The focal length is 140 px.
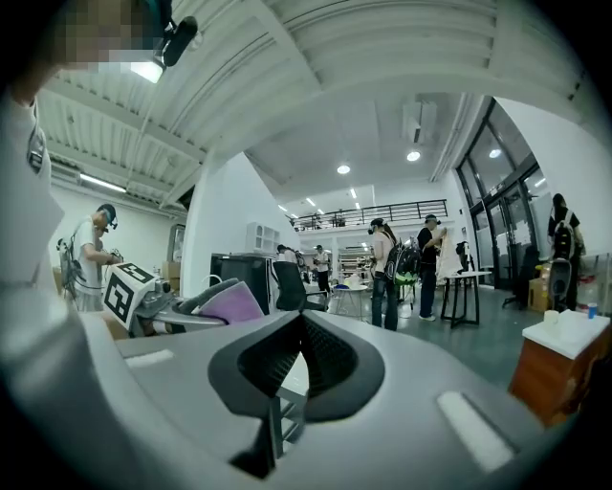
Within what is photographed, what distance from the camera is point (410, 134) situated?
11.181ft

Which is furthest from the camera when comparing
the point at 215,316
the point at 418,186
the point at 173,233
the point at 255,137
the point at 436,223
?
the point at 418,186

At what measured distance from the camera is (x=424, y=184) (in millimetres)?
5130

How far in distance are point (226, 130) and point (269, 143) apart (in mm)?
4151

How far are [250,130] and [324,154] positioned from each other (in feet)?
16.96

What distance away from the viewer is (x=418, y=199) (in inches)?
203.68

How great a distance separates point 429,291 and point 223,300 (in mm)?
2885

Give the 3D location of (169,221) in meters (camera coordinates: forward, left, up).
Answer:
(3.520, 4.073, 0.577)

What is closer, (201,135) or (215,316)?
(215,316)

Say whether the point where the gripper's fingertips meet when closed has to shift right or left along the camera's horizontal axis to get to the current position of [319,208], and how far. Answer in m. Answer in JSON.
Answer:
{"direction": "right", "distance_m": 1.078}

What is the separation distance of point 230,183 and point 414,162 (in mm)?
7214

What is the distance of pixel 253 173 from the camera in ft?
11.55

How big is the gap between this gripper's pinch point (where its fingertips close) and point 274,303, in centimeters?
191.9

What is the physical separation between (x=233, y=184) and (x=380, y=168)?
6330 mm

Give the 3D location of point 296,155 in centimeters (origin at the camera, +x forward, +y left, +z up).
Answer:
(571.5, 23.0, 364.9)

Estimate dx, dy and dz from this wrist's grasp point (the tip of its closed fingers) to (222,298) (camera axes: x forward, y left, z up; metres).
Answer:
(0.083, 0.111, -0.032)

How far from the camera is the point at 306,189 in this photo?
746.7cm

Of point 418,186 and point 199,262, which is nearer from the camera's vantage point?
point 199,262

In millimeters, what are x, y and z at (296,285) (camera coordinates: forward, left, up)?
(1552, 59, -499)

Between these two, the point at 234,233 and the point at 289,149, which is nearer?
the point at 234,233

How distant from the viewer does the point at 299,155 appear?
18.841 feet

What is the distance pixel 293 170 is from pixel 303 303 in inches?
263.74

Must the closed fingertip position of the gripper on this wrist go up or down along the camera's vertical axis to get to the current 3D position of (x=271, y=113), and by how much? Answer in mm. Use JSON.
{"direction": "up", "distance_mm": 1373}

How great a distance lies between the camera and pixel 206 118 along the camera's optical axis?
4.226 ft

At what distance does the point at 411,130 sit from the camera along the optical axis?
322.9cm

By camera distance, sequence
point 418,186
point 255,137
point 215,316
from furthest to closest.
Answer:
point 418,186 → point 255,137 → point 215,316

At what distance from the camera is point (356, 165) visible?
20.100 ft
